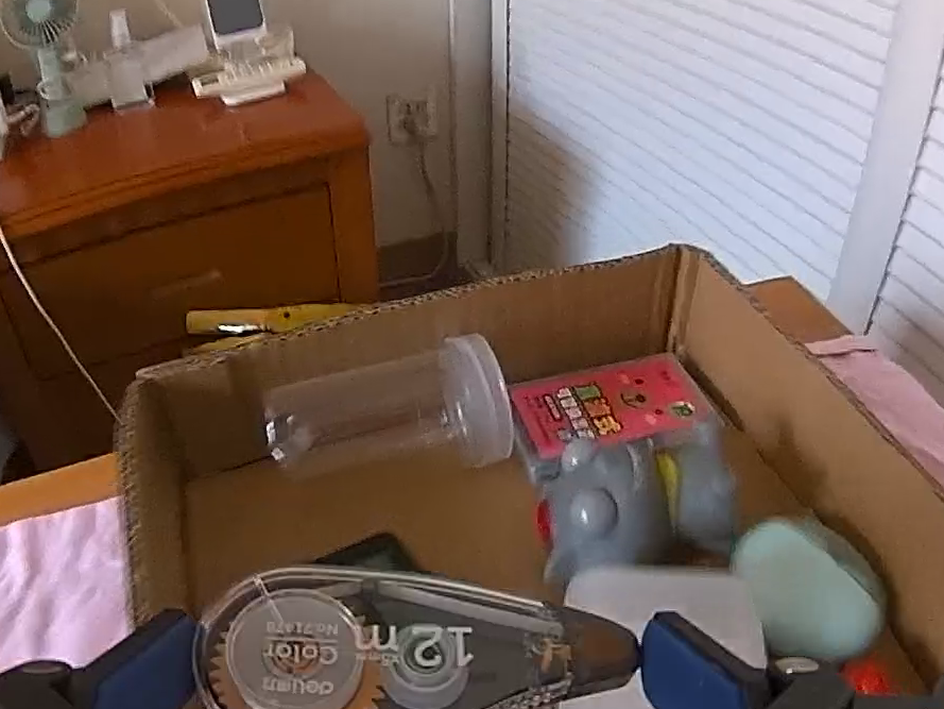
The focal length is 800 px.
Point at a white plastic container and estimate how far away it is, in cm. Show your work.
Position in the image: (445, 394)
Edges: (270, 447), (506, 392)
Size in pixels = √((506 − 270)² + (447 − 392)²) = 242 px
Physical size ≈ 9.1 cm
Distance from the camera = focal length × physical size ÷ size in pixels = 800 × 9.1 ÷ 242 = 30.1 cm
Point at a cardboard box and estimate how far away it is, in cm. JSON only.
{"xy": [209, 509], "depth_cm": 31.8}
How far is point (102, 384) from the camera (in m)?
0.859
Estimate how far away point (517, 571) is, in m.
0.290
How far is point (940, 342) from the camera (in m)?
0.535
